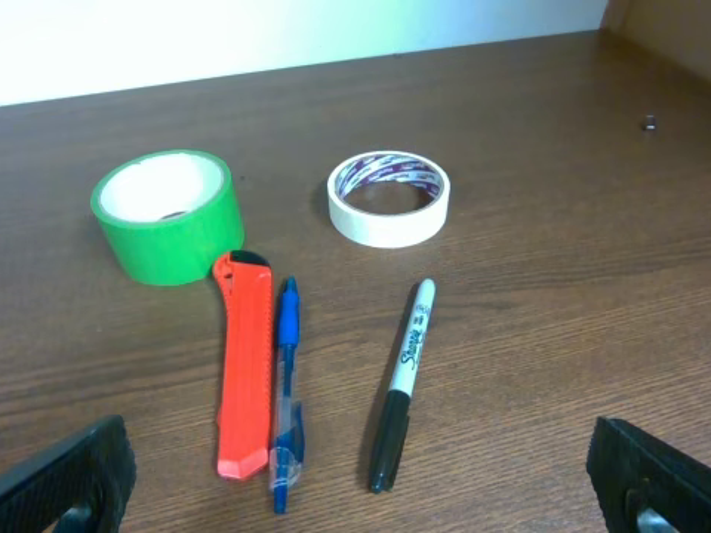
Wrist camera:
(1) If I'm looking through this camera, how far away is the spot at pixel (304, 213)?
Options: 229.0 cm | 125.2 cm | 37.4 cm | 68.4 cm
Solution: 37.4 cm
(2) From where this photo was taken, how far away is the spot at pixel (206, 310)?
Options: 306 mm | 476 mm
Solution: 306 mm
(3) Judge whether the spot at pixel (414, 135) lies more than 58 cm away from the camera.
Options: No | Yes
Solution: No
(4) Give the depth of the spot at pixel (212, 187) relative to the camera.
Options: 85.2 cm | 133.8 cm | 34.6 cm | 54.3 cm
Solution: 34.6 cm
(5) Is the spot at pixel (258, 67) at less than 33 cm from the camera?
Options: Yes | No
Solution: No
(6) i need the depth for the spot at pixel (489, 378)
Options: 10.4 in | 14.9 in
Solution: 10.4 in
